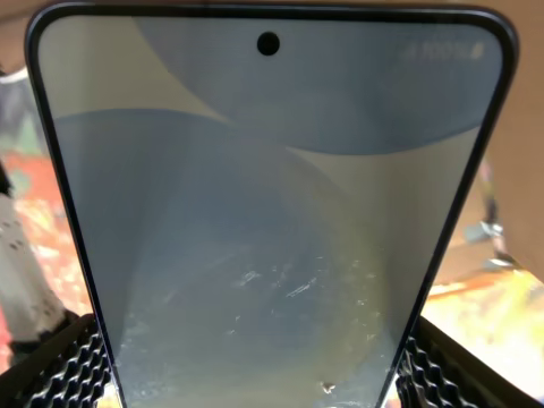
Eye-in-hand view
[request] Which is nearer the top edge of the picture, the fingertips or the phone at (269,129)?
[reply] the phone at (269,129)
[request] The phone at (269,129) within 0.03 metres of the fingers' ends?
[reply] no
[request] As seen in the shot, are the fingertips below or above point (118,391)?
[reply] above
